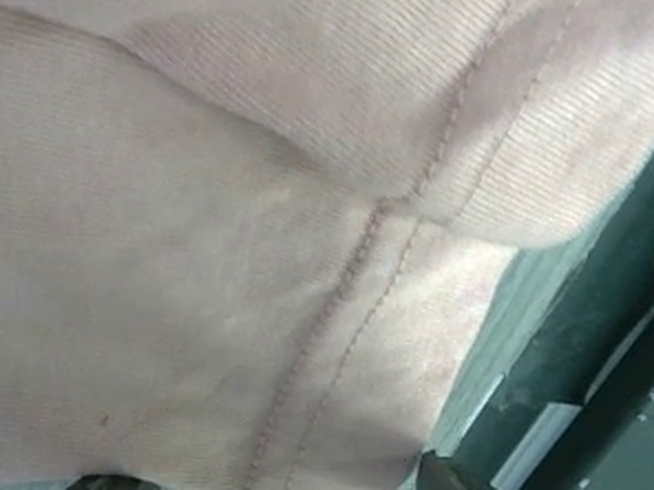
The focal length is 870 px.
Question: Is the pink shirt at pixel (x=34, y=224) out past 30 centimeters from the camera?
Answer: nope

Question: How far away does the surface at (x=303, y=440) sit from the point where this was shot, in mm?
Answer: 141

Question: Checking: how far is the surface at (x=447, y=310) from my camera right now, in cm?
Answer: 13.4

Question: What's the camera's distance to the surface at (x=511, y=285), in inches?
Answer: 5.9

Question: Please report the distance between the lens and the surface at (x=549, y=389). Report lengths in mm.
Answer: 199

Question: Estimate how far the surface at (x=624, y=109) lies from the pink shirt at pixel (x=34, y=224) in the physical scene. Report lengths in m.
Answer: 0.073

